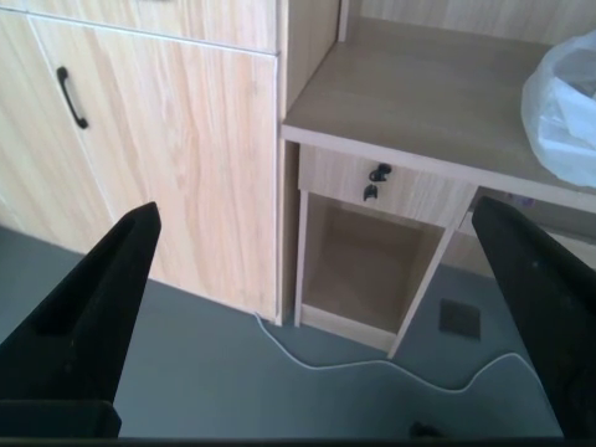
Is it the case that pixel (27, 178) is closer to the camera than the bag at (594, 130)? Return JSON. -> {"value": false}
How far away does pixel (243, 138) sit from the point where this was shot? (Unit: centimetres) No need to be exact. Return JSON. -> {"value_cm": 59}
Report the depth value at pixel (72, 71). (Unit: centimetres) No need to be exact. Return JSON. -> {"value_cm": 59}
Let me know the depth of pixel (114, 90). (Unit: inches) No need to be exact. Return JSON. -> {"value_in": 23}
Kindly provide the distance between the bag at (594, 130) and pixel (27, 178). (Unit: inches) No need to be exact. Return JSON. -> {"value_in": 38}
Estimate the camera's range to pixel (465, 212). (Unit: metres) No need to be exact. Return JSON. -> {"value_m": 0.58}
